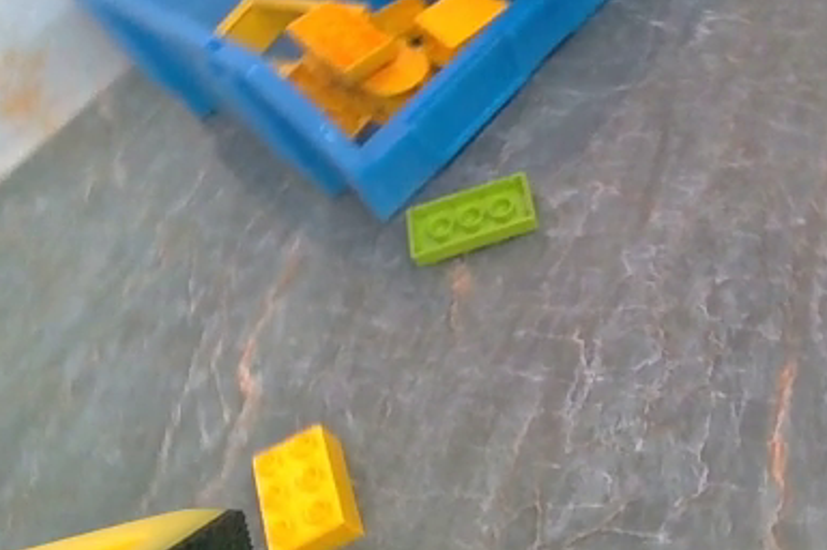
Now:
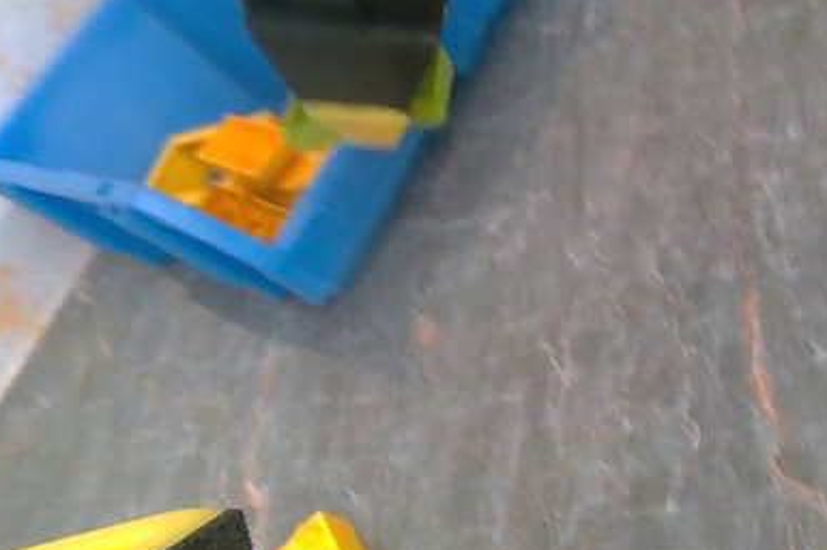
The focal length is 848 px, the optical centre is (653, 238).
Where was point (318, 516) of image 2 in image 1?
[317, 431]
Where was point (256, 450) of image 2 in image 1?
[259, 335]
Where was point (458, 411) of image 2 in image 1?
[475, 371]
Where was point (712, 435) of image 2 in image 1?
[718, 482]
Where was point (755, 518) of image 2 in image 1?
out of view
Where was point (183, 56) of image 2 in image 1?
out of view
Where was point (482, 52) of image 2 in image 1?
[584, 20]
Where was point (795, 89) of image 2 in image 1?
out of view
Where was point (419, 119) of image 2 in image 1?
moved
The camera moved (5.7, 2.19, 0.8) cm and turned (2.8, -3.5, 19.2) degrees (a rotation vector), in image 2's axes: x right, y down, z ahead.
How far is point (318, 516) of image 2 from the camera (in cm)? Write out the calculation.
Match in image 1: (317, 431)
Lens distortion: small
Without the rotation = (317, 431) rotated by (-2.8, 3.5, -19.2) degrees = (458, 562)
Shift in x = 458 - 318 = 140 px
Pixels from centre = 458 - 653 = -195 px
Depth = (focal length × move right - pixels from centre × move ahead) / shift = (848 × 5.7 - (-195) × 0.8) / 140 = (4833.6 - (-156)) / 140 = 4989.6 / 140 = 35.6 cm
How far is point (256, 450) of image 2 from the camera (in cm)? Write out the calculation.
Match in image 1: (259, 335)
Lens distortion: small
Without the rotation = (259, 335) rotated by (-2.8, 3.5, -19.2) degrees = (375, 488)
Shift in x = 375 - 256 = 119 px
Pixels from centre = 375 - 653 = -278 px
Depth = (focal length × move right - pixels from centre × move ahead) / shift = (848 × 5.7 - (-278) × 0.8) / 119 = (4833.6 - (-222.4)) / 119 = 5056 / 119 = 42.5 cm
